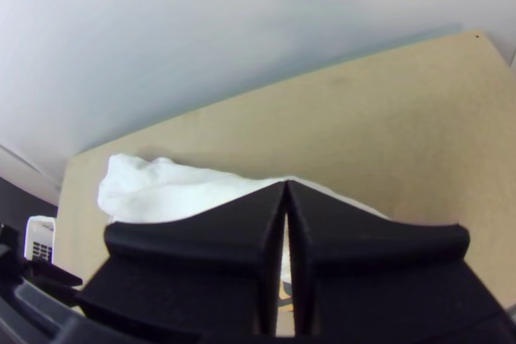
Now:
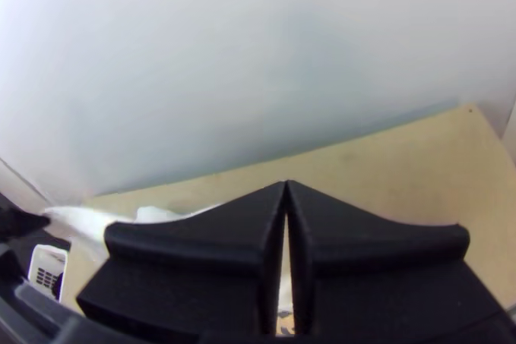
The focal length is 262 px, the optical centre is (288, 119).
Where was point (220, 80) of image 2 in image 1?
[191, 2]
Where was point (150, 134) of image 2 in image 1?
[122, 74]
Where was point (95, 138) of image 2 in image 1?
[68, 89]
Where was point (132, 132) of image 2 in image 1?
[104, 75]
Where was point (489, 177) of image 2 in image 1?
[503, 111]
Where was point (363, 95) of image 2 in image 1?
[356, 13]
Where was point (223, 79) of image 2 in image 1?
[193, 0]
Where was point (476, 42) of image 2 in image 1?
out of view
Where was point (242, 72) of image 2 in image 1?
out of view
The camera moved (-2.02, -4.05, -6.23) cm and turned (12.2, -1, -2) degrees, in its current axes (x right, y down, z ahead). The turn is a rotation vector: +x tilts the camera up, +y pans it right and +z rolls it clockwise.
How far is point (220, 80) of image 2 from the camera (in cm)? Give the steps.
In image 1: (191, 2)
Lens distortion: too large to triangulate
Estimated depth ≈ 47.1 cm
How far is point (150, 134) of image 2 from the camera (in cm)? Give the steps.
In image 1: (122, 74)
Lens distortion: too large to triangulate
Estimated depth ≈ 54.4 cm
